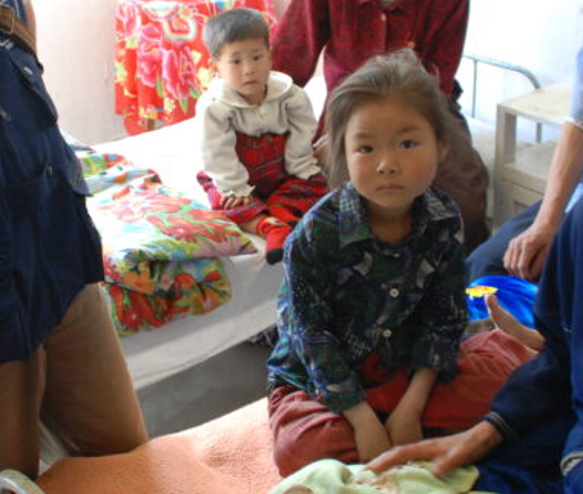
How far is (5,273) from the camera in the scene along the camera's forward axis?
1.59 metres

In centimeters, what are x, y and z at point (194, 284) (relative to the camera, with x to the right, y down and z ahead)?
(-28, 11, 275)

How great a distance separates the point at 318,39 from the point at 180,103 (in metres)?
1.40

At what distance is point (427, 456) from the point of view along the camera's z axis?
1.67 meters

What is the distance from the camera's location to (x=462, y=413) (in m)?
1.84

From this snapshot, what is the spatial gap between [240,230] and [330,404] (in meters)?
1.18

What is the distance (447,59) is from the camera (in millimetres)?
3135

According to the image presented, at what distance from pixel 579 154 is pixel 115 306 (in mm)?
1275

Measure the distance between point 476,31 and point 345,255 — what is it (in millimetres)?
2415

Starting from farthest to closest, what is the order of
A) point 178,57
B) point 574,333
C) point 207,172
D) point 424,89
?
point 178,57
point 207,172
point 424,89
point 574,333

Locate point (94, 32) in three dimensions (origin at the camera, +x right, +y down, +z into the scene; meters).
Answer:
(-1.03, -1.12, 5.12)

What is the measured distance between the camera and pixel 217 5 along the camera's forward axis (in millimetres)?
4422

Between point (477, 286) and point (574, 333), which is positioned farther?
point (477, 286)

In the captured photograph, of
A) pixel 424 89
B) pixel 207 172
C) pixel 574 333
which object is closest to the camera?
pixel 574 333

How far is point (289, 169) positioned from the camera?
312 cm

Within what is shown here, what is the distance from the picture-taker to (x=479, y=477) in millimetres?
1632

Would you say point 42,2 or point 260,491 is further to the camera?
point 42,2

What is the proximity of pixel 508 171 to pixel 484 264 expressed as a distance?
2.61ft

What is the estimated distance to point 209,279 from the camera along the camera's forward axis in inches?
109

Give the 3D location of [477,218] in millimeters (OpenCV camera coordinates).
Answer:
(595, -91, 3130)

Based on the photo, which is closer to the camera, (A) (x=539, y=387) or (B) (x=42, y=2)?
(A) (x=539, y=387)

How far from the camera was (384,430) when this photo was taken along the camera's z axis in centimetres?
180

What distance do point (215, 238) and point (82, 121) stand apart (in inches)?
107
